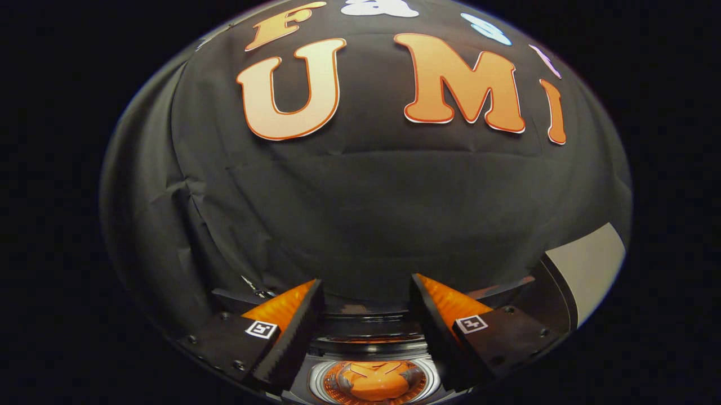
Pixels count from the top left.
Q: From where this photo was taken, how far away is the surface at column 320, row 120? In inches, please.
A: 15
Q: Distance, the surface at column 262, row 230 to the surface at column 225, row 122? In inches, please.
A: 18
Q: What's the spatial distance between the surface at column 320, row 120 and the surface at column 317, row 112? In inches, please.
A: 1
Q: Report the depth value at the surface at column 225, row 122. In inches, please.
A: 15
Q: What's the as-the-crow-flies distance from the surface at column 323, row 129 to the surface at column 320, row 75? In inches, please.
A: 7
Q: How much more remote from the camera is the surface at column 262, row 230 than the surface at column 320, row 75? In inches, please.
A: 11
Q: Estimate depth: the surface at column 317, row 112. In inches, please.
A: 15
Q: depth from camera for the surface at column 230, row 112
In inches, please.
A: 14
